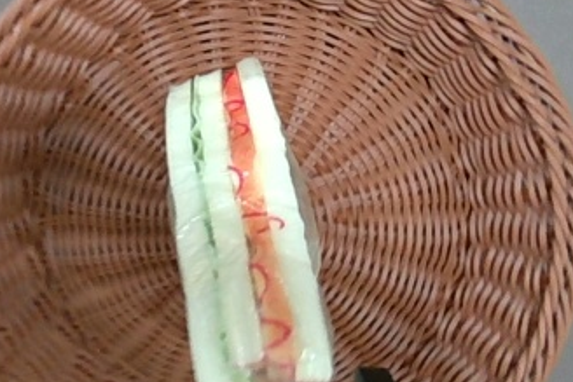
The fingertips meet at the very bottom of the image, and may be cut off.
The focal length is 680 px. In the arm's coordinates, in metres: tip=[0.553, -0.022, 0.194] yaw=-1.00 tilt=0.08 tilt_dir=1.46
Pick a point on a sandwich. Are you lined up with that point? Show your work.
Sandwich: at (245, 239)
Spot straight below the gripper: (190, 272)
Offset right in the image ≈ 0.020 m
Offset up in the image ≈ 0.011 m
Image right, in the arm's axes = (cos(yaw), sin(yaw)) = (cos(-1.00), sin(-1.00)) = (0.540, -0.841)
Image up, in the arm's axes = (-sin(yaw), cos(yaw)) = (0.841, 0.540)
Move = offset right × image right + offset up × image up = 0.020 × (0.540, -0.841) + 0.011 × (0.841, 0.540) = (0.020, -0.011) m
Target = tip + move = (0.553, -0.022) + (0.020, -0.011) = (0.573, -0.033) m
Distance to move = √(0.020² + (-0.011)²) = 0.023 m
Lined up (within 0.02 m)? 0.023 ≥ 0.02, so no
